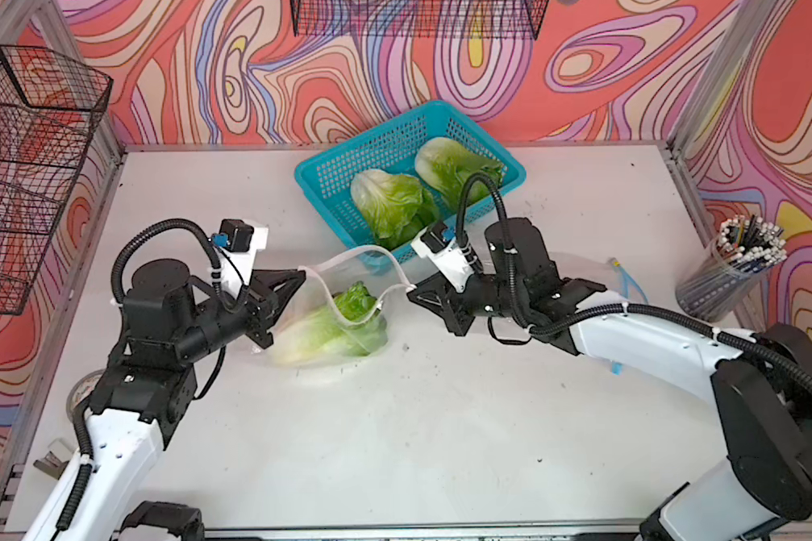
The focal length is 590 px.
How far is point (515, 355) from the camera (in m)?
0.939
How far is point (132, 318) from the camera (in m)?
0.574
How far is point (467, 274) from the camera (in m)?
0.783
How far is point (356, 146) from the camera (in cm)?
110.5
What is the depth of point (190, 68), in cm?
112.1
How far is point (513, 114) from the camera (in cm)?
121.3
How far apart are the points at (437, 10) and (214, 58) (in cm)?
41.9
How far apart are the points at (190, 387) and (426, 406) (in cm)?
41.0
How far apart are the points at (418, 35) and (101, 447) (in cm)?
84.4
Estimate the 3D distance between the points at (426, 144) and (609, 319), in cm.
61.2
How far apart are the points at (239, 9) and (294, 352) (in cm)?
59.4
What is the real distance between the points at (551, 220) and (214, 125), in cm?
69.9
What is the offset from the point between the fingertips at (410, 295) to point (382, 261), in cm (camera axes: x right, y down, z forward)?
-4.0, -4.9, 0.7
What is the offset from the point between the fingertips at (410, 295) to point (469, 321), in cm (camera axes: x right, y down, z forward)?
7.6, 2.4, -6.6
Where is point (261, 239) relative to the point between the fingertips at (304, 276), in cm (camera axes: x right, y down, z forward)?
-3.8, -5.2, -8.6
